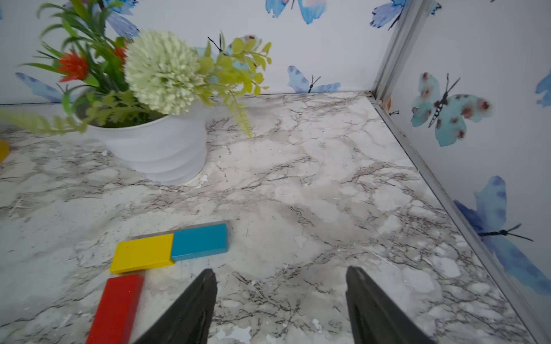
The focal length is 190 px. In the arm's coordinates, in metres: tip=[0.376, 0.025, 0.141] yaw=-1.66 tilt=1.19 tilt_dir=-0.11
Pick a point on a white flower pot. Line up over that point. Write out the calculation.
White flower pot: at (161, 148)
Where the gripper would land: (273, 319)
Offset right in the image ≈ -0.128 m
Offset up in the image ≈ 0.134 m
Image right, in the arm's axes = (cos(yaw), sin(yaw)) = (cos(-1.66), sin(-1.66)) = (-0.089, -0.996)
Image up, in the arm's axes = (-sin(yaw), cos(yaw)) = (0.996, -0.089)
Move = offset right × image right + offset up × image up = -0.128 × (-0.089, -0.996) + 0.134 × (0.996, -0.089) = (0.145, 0.116) m
New position = tip + move = (0.376, 0.025) + (0.145, 0.116) = (0.521, 0.141) m
Length of the move = √(0.145² + 0.116²) = 0.186 m
Lined up before the move (within 0.02 m)? 0.186 ≥ 0.02, so no
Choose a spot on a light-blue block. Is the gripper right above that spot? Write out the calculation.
Light-blue block: at (201, 241)
Where the gripper would land: (273, 319)
Offset right in the image ≈ -0.084 m
Offset up in the image ≈ 0.066 m
Image right, in the arm's axes = (cos(yaw), sin(yaw)) = (cos(-1.66), sin(-1.66)) = (-0.089, -0.996)
Image up, in the arm's axes = (-sin(yaw), cos(yaw)) = (0.996, -0.089)
Move = offset right × image right + offset up × image up = -0.084 × (-0.089, -0.996) + 0.066 × (0.996, -0.089) = (0.073, 0.078) m
New position = tip + move = (0.376, 0.025) + (0.073, 0.078) = (0.449, 0.103) m
Length of the move = √(0.073² + 0.078²) = 0.107 m
Lined up (within 0.02 m)? 0.107 ≥ 0.02, so no
